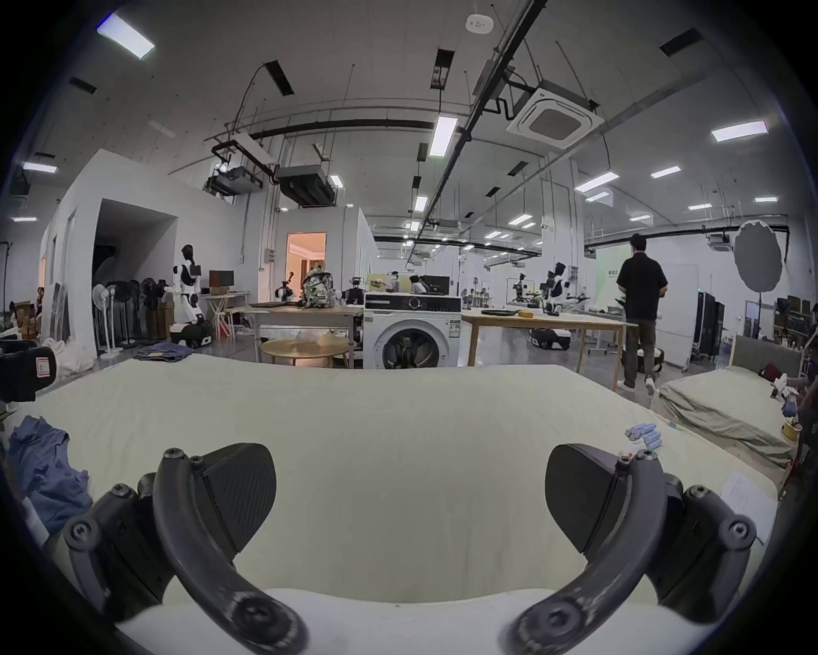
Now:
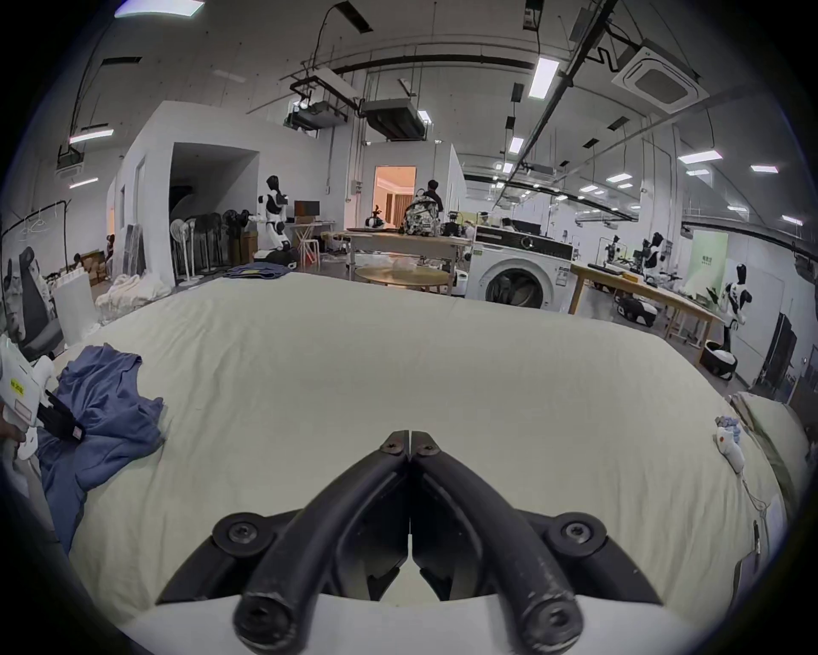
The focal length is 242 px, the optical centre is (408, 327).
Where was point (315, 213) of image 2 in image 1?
[230, 283]
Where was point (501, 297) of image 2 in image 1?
[404, 355]
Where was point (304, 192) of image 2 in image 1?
[219, 261]
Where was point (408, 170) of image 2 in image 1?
[319, 236]
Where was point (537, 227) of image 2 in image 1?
[446, 279]
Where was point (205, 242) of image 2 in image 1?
[124, 311]
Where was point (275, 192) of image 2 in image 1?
[189, 262]
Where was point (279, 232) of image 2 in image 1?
[193, 304]
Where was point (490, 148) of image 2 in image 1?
[397, 208]
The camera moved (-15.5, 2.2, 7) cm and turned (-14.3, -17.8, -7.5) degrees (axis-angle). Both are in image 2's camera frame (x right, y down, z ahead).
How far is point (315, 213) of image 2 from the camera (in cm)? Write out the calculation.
Match in image 1: (230, 283)
Lens distortion: too large to triangulate
Depth by eye: about 505.1 cm
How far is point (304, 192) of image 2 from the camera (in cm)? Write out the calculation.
Match in image 1: (219, 261)
Lens distortion: too large to triangulate
Depth by eye: about 493.9 cm
